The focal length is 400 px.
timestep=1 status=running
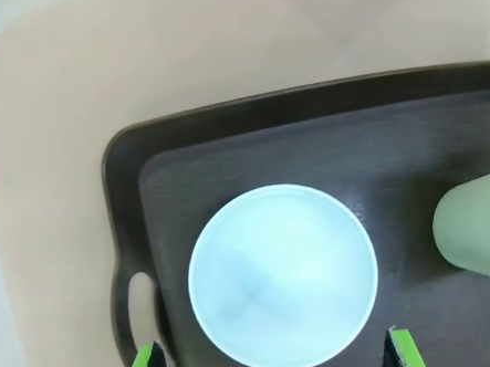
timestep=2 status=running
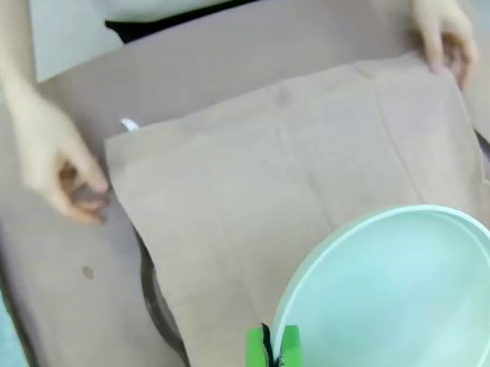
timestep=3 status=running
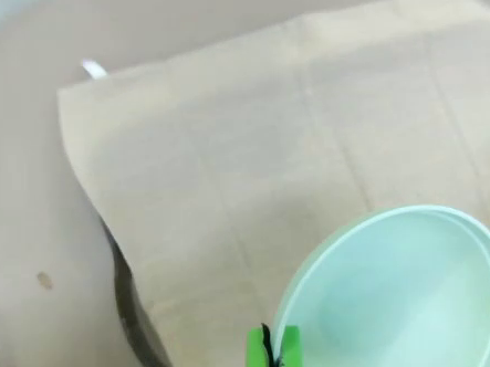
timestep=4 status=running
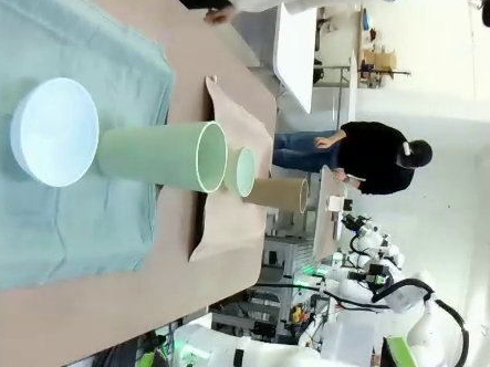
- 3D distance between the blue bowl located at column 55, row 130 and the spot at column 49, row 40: 12 cm.
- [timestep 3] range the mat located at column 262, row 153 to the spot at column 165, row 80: 9 cm.
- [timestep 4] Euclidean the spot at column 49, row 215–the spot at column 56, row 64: 19 cm.
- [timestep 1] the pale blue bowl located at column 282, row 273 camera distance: 26 cm.
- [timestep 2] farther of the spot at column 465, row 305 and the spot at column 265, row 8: The spot at column 265, row 8.
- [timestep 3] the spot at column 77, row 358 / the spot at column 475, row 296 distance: 28 cm.
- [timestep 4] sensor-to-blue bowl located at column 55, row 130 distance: 41 cm.
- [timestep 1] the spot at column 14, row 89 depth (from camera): 28 cm.
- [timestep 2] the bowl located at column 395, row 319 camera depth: 16 cm.
